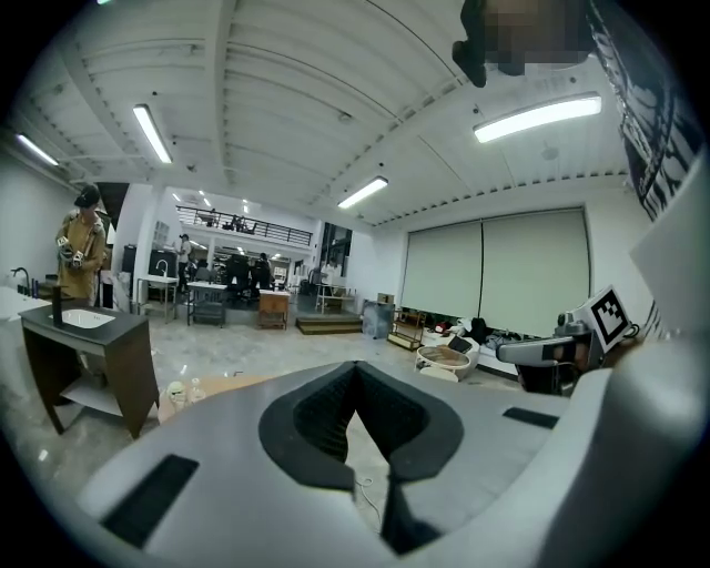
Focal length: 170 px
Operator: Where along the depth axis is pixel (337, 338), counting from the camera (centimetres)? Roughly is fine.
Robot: 331 centimetres.
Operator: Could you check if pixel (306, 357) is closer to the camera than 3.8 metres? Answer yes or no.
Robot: Yes.
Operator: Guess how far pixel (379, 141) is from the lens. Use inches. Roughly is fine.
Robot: 67 inches.
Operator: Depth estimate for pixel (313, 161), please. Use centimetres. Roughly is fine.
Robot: 223 centimetres.
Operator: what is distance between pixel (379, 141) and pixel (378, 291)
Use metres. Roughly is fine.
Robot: 3.46 metres.
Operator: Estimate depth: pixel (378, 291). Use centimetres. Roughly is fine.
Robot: 449 centimetres.
